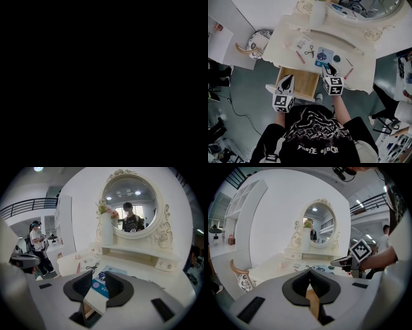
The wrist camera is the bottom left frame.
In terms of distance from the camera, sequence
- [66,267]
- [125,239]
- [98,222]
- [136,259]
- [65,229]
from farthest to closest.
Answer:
[65,229]
[98,222]
[125,239]
[136,259]
[66,267]

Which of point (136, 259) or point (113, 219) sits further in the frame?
point (113, 219)

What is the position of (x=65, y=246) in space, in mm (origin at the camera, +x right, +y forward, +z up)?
(-718, 875, 36)

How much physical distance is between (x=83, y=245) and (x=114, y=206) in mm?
695

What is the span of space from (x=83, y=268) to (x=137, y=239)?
40.9cm

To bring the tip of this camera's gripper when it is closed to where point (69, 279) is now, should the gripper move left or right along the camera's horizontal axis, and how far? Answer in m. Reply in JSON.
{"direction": "left", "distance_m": 0.037}

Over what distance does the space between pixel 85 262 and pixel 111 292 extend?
26.7cm

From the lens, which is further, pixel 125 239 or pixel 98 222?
pixel 98 222

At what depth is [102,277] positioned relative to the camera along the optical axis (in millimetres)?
193

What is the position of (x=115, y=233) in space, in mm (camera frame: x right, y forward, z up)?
(127, 374, 124)

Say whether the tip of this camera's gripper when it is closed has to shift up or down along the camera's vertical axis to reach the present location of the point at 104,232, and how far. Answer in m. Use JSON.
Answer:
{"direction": "up", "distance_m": 0.177}

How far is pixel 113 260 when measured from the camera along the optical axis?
319mm

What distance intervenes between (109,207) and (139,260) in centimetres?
42.3

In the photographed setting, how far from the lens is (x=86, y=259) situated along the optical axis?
342 mm

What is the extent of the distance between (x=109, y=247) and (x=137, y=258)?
0.776 ft

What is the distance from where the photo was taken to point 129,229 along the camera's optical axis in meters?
0.327

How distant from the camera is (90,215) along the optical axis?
0.508 m

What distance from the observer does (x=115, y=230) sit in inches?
14.43

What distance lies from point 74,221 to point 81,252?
0.678 meters

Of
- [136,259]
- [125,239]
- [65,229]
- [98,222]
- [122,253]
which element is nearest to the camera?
[136,259]

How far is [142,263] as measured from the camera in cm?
23.9

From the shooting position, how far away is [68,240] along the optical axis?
89.3cm

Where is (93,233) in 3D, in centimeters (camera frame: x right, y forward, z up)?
(-8.2, 56.0, 18.6)

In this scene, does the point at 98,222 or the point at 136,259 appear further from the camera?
the point at 98,222

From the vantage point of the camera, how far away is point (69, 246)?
3.081 feet

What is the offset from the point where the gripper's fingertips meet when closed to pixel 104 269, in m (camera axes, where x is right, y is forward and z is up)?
(0.027, 0.128, -0.058)

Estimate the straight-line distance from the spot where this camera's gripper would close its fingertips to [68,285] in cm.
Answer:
7.3
